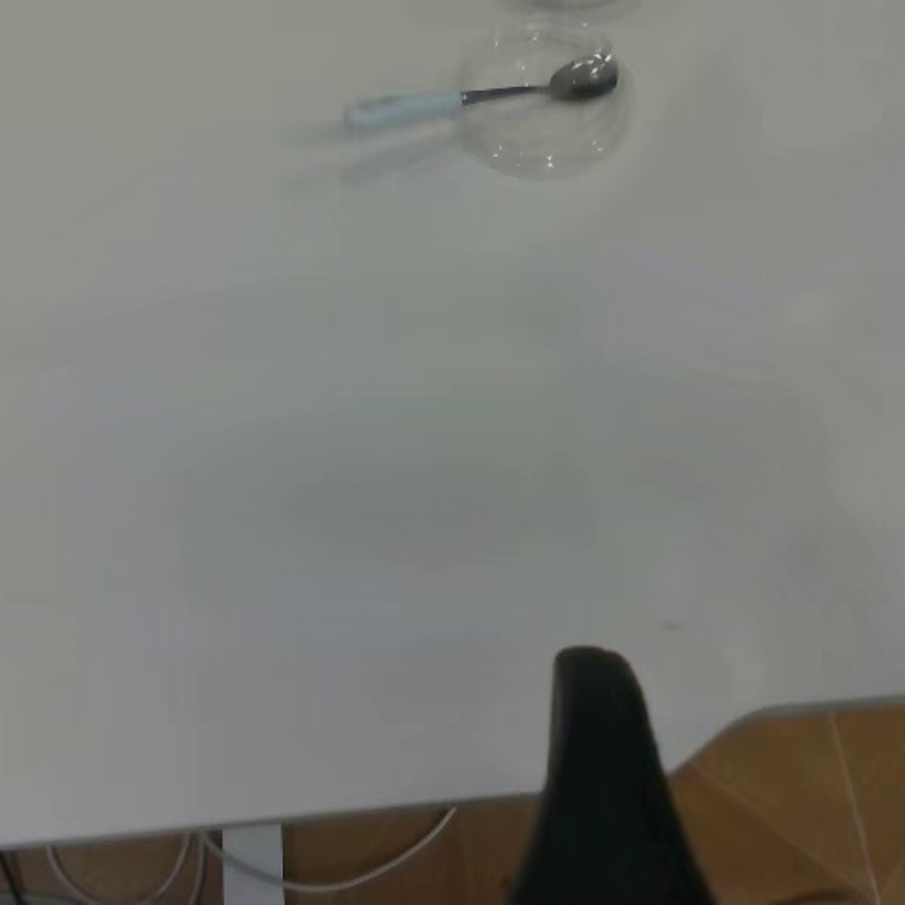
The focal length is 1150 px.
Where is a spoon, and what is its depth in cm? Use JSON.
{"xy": [591, 76], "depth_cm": 57.0}
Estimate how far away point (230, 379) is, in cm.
51.6
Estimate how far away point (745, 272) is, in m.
0.53
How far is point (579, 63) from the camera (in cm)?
57.4
